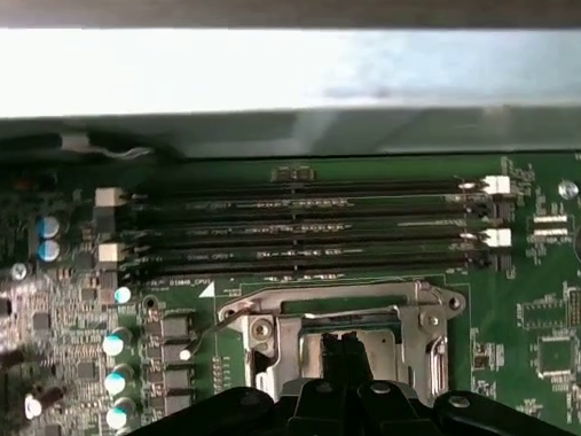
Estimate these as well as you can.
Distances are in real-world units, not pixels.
pixel <47, 341> to pixel <69, 297> straight line = 0.020 m
pixel <578, 163> depth estimate = 0.191 m
pixel <47, 341> depth from viewpoint = 0.191 m
